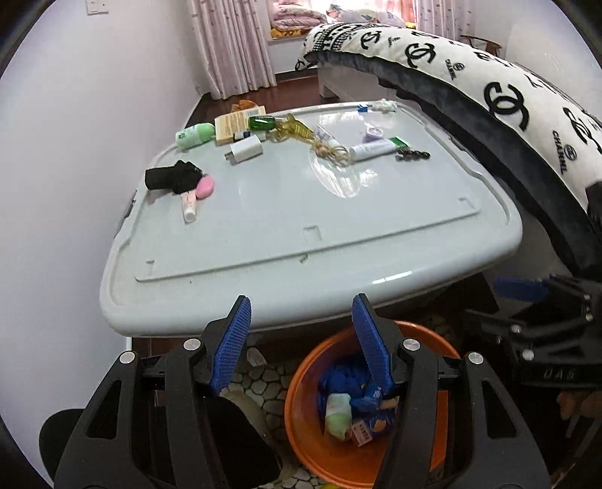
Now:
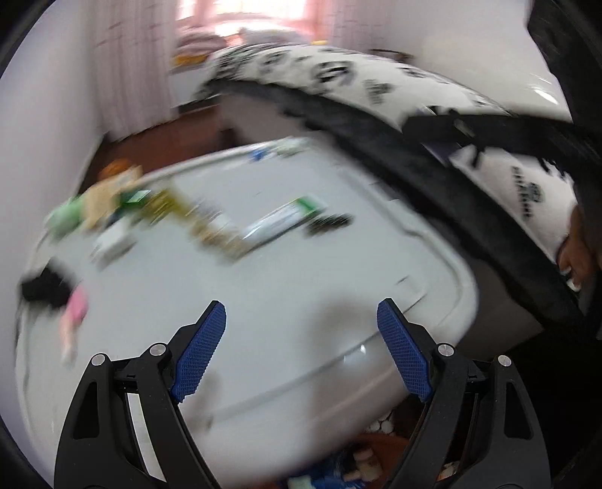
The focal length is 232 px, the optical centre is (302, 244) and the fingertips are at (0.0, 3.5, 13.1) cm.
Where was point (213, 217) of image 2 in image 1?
[326, 140]
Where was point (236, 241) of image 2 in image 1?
[343, 156]
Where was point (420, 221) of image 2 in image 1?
[481, 168]
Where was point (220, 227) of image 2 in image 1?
[331, 146]
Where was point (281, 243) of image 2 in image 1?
[376, 162]
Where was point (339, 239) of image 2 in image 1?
[419, 167]
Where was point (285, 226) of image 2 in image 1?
[380, 151]
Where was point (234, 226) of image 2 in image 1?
[343, 147]
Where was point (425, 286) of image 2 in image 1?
[480, 206]
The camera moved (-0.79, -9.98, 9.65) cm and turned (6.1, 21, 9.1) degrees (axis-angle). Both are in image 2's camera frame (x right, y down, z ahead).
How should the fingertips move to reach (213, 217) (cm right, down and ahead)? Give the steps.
In image 1: (326, 140)
Lens distortion: too large to triangulate
Estimated depth: about 27.3 cm
Right of the camera: about -11.2 cm
Down from the camera: about -3.4 cm
From the fingertips = (right, down, depth) - fingertips = (-11.2, -3.4, 27.3) - (0.0, 3.5, 13.1) = (-11.2, -6.9, 14.2) cm
Between the fingers? no
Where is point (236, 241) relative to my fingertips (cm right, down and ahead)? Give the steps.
In image 1: (343, 156)
Lens distortion: too large to triangulate
Estimated depth: about 25.7 cm
Right of the camera: about -7.5 cm
Down from the camera: about -0.3 cm
From the fingertips = (right, down, depth) - fingertips = (-7.5, -0.3, 25.7) - (0.0, 3.5, 13.1) = (-7.5, -3.8, 12.6) cm
Between the fingers? no
